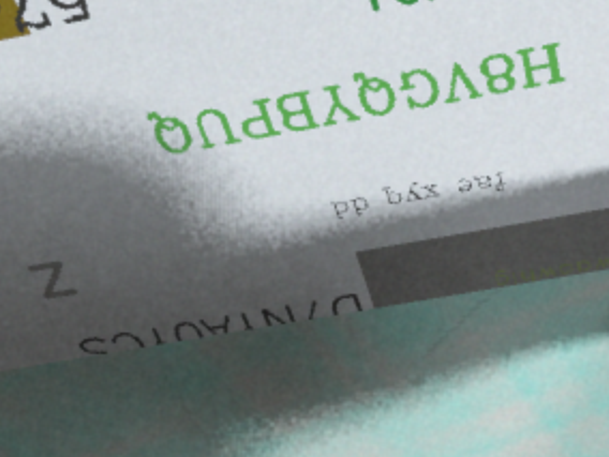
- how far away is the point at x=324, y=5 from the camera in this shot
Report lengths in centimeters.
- 9.8 cm
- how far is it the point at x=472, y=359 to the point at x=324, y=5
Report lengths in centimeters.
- 4.4 cm
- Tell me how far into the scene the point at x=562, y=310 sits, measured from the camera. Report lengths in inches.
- 4.7 in
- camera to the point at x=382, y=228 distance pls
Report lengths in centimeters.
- 11.3 cm
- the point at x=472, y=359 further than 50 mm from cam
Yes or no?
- yes
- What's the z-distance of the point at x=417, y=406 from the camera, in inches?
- 5.1 in
